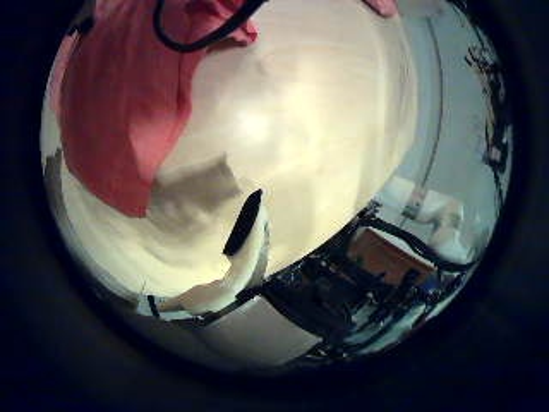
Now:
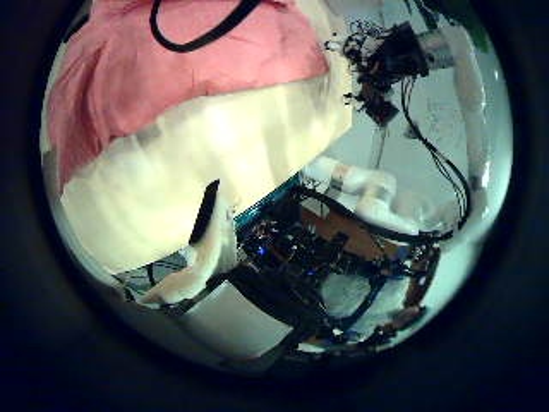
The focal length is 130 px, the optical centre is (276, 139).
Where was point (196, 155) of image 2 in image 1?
[272, 174]
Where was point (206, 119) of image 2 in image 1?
[308, 92]
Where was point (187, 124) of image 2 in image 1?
[267, 92]
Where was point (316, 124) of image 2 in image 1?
[400, 134]
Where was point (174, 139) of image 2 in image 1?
[223, 128]
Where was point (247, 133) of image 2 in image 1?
[356, 135]
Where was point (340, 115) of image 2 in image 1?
[410, 127]
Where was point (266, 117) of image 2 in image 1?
[375, 114]
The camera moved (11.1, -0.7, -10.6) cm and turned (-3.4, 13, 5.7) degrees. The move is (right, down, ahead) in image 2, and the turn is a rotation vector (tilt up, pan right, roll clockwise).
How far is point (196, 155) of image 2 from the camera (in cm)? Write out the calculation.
Same point in image 1: (272, 174)
Lens distortion: too large to triangulate
Depth ≈ 19.1 cm
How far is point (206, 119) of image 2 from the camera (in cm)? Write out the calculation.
Same point in image 1: (308, 92)
Lens distortion: too large to triangulate
Depth ≈ 19.2 cm
